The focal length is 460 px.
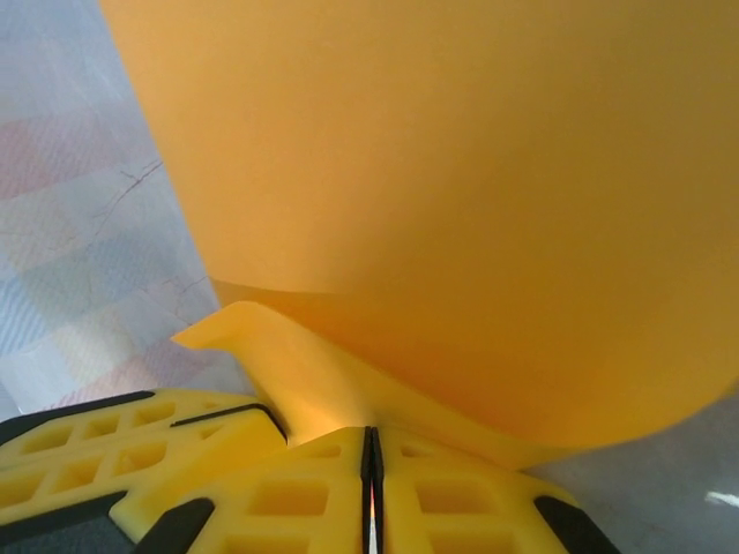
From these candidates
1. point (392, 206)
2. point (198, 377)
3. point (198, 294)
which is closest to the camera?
point (392, 206)

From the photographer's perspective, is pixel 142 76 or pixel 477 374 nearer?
pixel 477 374

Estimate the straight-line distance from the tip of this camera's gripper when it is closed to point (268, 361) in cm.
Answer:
3.0

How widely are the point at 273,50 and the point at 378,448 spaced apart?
2.62 inches

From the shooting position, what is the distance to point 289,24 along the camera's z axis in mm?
62

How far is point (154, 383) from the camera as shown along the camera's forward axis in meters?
0.17

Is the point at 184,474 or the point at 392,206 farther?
the point at 184,474

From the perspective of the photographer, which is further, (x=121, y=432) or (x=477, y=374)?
(x=121, y=432)

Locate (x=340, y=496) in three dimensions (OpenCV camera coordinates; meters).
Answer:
(-0.003, 0.031, 0.064)

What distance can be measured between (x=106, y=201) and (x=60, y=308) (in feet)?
0.37

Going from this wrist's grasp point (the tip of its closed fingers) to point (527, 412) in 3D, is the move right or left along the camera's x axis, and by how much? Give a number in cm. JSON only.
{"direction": "right", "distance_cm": 2.2}

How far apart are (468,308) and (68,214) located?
0.14 meters

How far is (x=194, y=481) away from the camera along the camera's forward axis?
9.2cm

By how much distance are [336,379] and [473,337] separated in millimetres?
33

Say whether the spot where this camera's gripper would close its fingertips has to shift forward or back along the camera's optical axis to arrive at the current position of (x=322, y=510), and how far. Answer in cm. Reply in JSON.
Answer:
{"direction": "back", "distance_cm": 2.8}

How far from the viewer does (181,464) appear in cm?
9.2

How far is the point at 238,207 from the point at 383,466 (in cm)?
5.4

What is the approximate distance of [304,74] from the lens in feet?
0.21

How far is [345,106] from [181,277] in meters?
0.07

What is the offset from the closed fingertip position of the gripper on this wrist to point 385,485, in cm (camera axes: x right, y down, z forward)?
(0.2, -0.4, -2.6)

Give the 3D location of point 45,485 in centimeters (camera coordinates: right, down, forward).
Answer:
(-6.4, 4.2, 9.1)

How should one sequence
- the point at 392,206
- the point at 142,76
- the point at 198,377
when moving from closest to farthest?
the point at 392,206, the point at 142,76, the point at 198,377

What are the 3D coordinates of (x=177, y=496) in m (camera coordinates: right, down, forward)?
(-0.037, 0.043, 0.089)

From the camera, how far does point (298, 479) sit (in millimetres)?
70

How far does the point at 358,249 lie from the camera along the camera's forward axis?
72 millimetres

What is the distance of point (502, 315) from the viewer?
0.198 feet

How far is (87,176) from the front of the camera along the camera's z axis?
124mm
